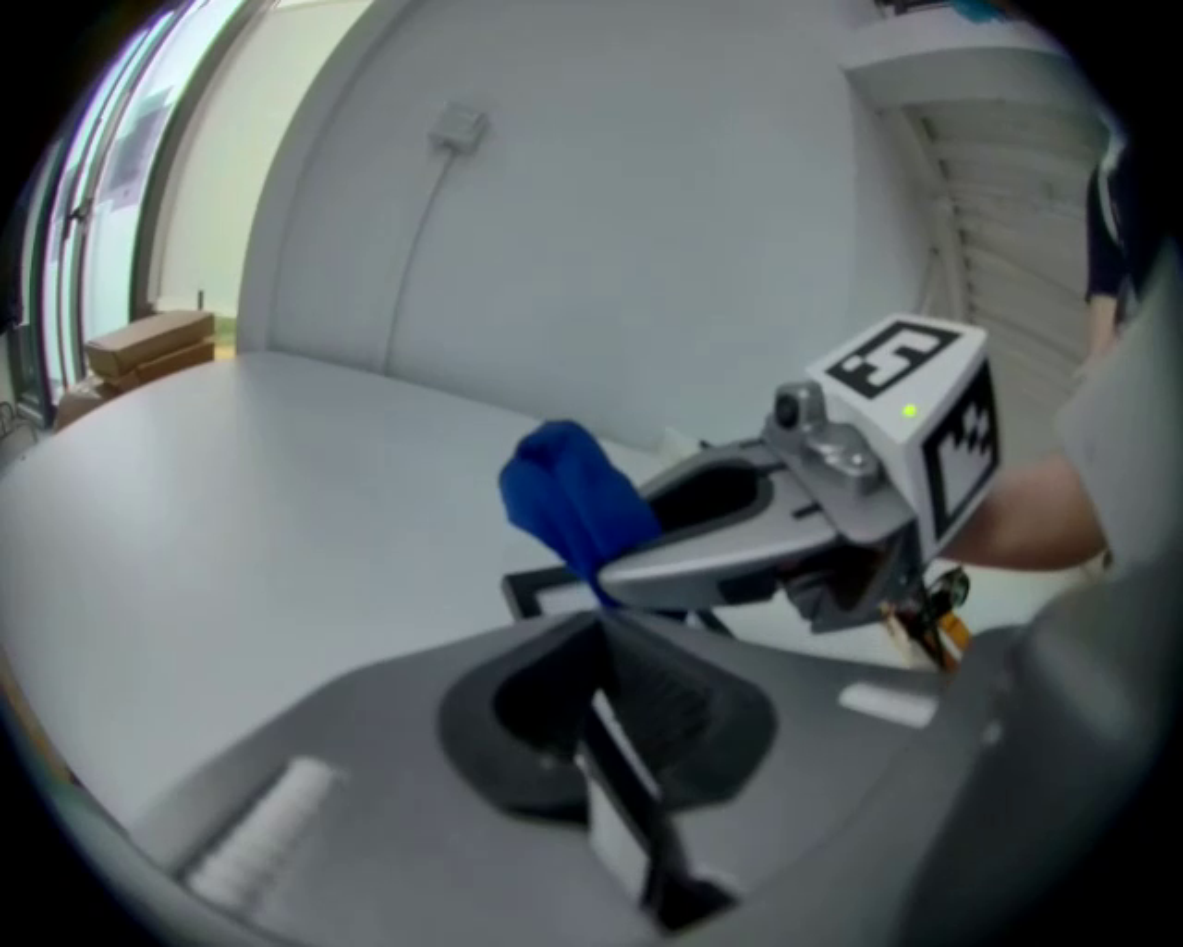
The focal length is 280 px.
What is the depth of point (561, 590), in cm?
18.6
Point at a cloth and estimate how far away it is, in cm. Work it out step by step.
Pixel: (573, 496)
Edge pixels: (516, 448), (630, 550)
Apparent size = sqrt((630 - 516)^2 + (550 - 448)^2) = 153 px
Actual size ≈ 6.9 cm
Depth = focal length * actual size / apparent size = 280 * 6.9 / 153 = 12.6 cm
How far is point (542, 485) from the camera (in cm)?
11.5
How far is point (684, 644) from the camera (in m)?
0.07
